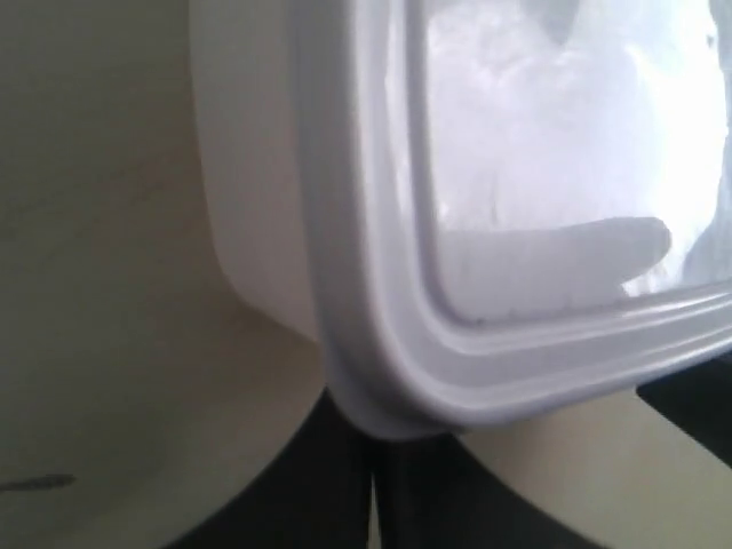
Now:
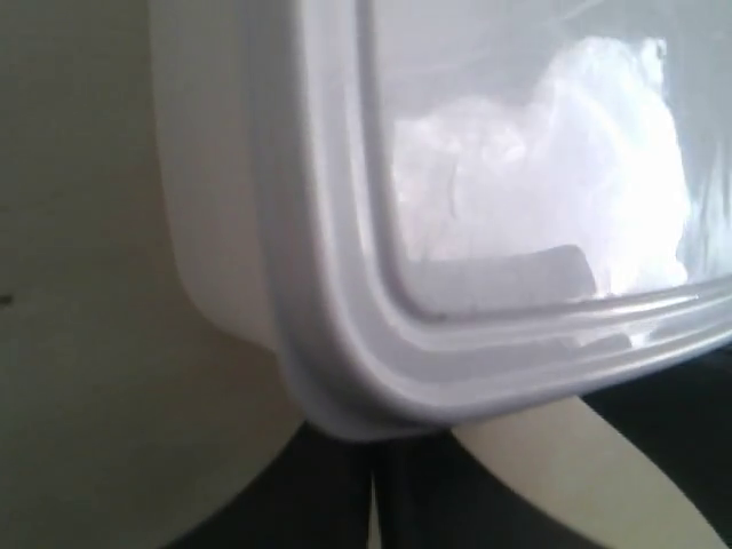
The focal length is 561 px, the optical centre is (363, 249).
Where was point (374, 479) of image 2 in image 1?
on the gripper
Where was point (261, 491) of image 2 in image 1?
on the gripper
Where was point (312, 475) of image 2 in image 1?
on the gripper
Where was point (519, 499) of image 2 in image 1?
on the gripper
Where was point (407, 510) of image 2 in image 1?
on the gripper
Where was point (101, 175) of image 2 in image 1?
out of view
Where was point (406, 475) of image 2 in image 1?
on the gripper
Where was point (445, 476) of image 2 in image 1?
on the gripper
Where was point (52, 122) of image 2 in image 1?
out of view
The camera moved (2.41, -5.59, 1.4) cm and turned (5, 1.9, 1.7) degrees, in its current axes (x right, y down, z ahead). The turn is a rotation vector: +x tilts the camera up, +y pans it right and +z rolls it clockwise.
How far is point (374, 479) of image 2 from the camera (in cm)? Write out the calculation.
Same point in image 1: it moves with the camera, so can't triangulate
Depth ≈ 10.5 cm
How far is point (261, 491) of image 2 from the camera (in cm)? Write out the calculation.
Same point in image 1: it moves with the camera, so can't triangulate
Depth ≈ 7.0 cm
